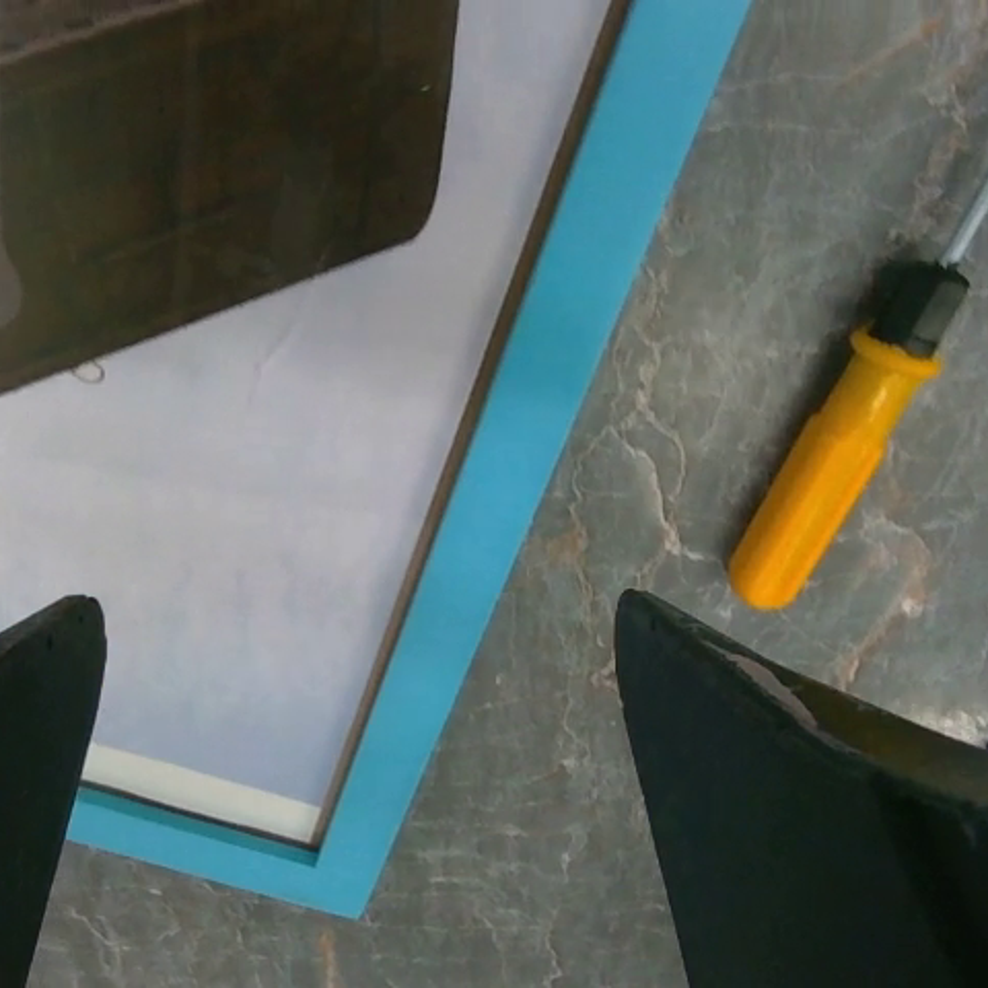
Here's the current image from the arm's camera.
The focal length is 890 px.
Prompt: How wide does the handle at x=822, y=478 measure? No need to be exact.
Response: 18 millimeters

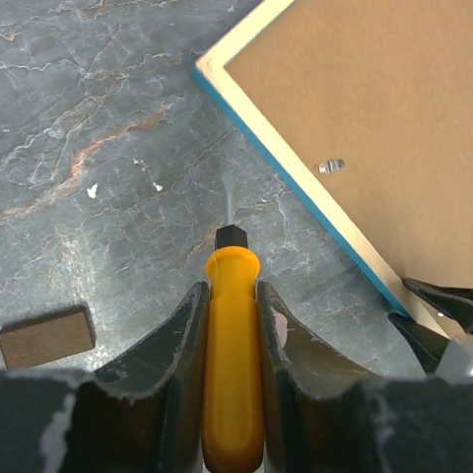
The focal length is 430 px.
Prompt: How wide does the small dark brown block at x=38, y=340 measure?
A. 20 millimeters B. 32 millimeters C. 8 millimeters D. 13 millimeters
Response: B

